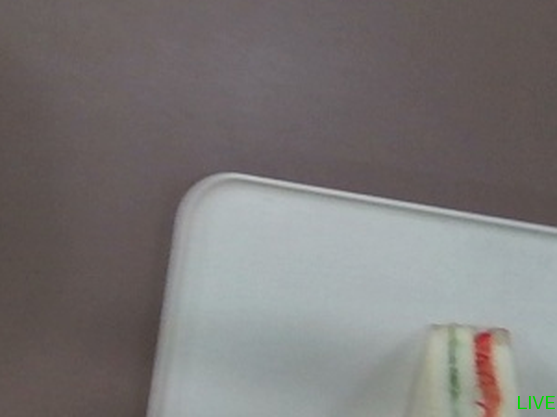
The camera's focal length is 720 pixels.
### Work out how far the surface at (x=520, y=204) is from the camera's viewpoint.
About 45.7 centimeters

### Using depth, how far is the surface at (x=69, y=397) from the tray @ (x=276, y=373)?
About 14.2 centimeters

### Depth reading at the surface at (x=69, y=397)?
About 46.7 centimeters

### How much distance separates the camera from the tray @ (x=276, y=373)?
About 46.2 centimeters

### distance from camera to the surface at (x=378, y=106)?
About 45.8 centimeters

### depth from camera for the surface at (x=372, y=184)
About 45.9 centimeters

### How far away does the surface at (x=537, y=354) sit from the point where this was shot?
About 45.9 centimeters

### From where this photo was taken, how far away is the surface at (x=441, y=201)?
About 45.9 centimeters

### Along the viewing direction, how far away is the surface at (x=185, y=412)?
About 46.4 centimeters

